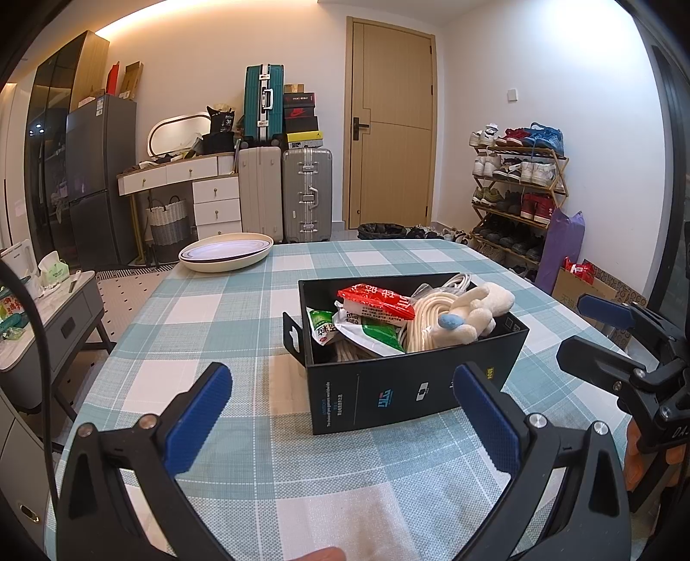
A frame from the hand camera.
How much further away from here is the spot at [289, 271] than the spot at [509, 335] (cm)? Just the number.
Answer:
28.2
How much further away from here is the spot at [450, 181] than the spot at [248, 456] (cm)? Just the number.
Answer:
209.5
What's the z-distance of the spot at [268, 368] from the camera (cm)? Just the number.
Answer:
24.0
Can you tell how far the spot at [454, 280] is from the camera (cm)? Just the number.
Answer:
26.8
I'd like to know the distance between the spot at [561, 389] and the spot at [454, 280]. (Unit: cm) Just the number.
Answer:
17.8
